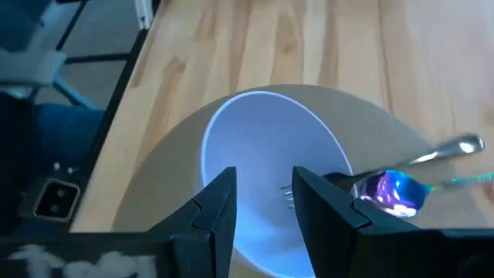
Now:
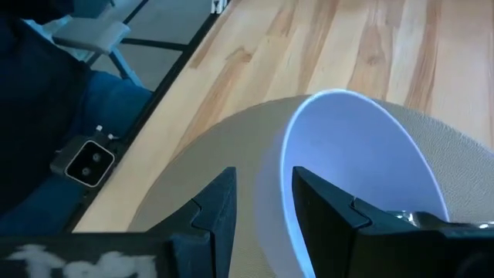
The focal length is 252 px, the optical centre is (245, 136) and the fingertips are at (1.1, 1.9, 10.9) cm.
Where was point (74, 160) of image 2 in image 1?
[40, 201]
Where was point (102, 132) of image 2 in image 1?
[60, 168]
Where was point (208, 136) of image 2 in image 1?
[161, 147]
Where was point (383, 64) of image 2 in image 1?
[297, 51]
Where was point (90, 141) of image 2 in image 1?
[51, 180]
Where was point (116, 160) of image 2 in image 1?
[81, 190]
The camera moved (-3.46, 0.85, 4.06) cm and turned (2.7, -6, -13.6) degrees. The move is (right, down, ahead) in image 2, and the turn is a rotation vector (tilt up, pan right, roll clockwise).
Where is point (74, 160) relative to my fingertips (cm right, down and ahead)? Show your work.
Match in image 1: (40, 201)
Lens distortion: small
Corrected for the turn = (40, 201) rotated by (-2.7, 6, 13.6) degrees = (69, 164)
Disparity in x = 69 - 74 = -5 px, too small to triangulate
Depth by eye ~ 25.6 cm
Right of the camera ~ -17.6 cm
Down from the camera ~ 2.4 cm
From the fingertips = (right, down, depth) - fingertips = (-17.6, 2.4, 25.6) - (1.1, 1.9, 10.9) = (-18.7, 0.5, 14.7) cm
Is that point where the fingertips would close? no
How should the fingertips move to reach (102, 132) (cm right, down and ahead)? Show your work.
Match in image 1: (60, 168)
Lens distortion: small
Corrected for the turn = (60, 168) rotated by (-2.7, 6, 13.6) degrees = (94, 139)
Disparity in x = 94 - 102 = -8 px, too small to triangulate
Depth by eye ~ 29.1 cm
Right of the camera ~ -16.7 cm
Down from the camera ~ -0.5 cm
From the fingertips = (right, down, depth) - fingertips = (-16.7, -0.5, 29.1) - (1.1, 1.9, 10.9) = (-17.8, -2.4, 18.2) cm
Is that point where the fingertips would close? no
